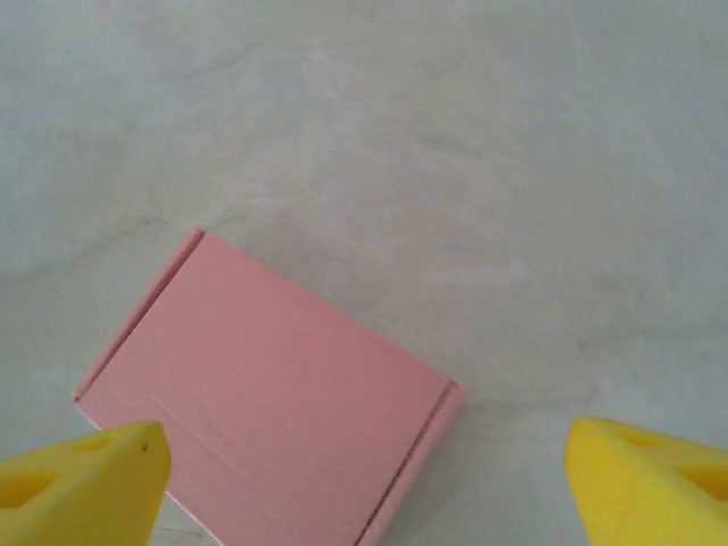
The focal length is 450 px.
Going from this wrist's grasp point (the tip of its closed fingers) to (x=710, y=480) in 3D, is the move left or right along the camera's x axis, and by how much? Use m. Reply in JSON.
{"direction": "right", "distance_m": 0.055}

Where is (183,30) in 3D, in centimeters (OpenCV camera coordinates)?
(-13.8, -19.3, 34.9)

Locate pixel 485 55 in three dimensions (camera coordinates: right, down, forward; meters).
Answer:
(0.080, -0.139, 0.282)

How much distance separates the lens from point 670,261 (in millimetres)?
217

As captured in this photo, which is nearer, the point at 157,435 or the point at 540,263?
the point at 157,435

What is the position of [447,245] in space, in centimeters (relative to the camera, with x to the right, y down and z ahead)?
(4.8, -1.6, 24.3)

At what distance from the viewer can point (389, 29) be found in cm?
30.5

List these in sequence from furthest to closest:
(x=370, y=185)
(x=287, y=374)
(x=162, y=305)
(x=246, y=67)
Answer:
(x=246, y=67)
(x=370, y=185)
(x=162, y=305)
(x=287, y=374)

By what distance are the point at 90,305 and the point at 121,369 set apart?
90 mm

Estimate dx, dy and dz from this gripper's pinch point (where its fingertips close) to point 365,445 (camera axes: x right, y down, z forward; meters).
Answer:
(0.001, 0.034, 0.088)

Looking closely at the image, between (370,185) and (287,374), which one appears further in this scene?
(370,185)

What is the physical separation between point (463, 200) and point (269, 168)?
0.124 metres

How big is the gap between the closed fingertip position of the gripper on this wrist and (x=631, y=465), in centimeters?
4.8

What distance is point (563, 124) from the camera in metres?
0.254

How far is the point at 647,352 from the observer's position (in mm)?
205

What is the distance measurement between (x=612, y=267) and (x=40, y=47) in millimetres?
470

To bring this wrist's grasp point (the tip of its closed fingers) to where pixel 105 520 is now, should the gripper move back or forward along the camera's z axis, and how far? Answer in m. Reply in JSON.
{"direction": "back", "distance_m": 0.020}

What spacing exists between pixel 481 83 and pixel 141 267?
9.47 inches

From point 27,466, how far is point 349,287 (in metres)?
0.182

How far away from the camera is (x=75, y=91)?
35.0 centimetres

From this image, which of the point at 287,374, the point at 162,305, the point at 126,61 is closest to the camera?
the point at 287,374

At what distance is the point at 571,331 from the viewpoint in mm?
215

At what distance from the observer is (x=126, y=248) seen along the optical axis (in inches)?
11.27

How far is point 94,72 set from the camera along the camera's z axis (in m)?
0.353

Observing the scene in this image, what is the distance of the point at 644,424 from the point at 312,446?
0.478ft

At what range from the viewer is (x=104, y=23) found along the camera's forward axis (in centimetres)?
37.3
